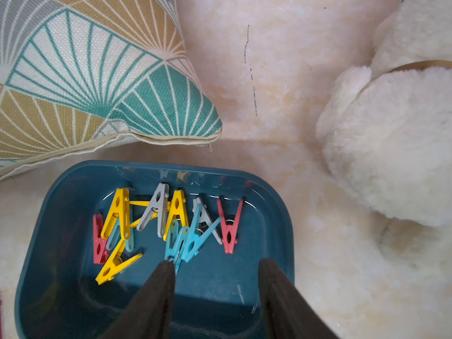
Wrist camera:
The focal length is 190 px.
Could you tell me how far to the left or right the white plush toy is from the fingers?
5.0in right
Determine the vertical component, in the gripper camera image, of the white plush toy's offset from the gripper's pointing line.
2.0in up
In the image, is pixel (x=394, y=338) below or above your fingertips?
below
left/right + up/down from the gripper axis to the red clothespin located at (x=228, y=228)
0.6in right; 2.6in down
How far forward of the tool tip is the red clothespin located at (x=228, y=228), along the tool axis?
3.9in
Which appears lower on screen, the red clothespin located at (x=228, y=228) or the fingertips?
the fingertips
